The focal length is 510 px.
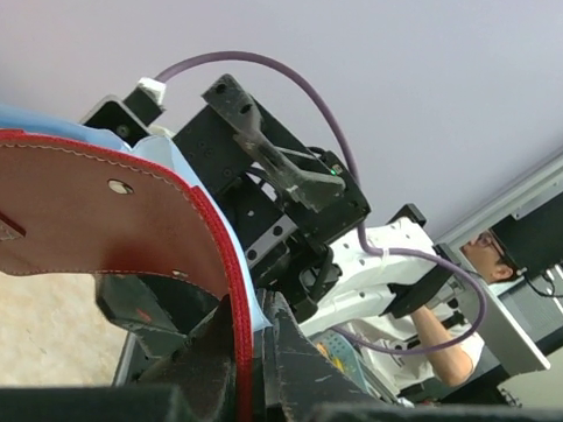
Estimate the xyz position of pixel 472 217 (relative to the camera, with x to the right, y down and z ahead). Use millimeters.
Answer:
(315, 12, 850)

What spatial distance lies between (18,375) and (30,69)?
0.445 m

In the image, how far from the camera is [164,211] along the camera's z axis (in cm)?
12.9

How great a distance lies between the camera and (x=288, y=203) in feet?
0.975

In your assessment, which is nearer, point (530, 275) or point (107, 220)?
point (107, 220)

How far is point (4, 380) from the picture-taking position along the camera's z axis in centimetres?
40.9

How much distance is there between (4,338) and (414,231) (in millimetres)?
434

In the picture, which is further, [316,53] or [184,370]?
[316,53]

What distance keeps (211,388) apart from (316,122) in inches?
27.49

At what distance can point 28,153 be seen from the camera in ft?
0.406

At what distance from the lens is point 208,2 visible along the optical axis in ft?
2.223

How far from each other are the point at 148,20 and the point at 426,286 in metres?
0.495

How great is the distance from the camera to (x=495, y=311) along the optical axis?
3.318ft

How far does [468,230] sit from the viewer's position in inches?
33.42

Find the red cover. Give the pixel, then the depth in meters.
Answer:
(43, 198), 0.139 meters

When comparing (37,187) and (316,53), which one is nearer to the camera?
(37,187)

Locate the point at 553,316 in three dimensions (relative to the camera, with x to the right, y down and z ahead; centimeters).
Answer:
(228.3, 89.3, 430.2)

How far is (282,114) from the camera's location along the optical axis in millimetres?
746
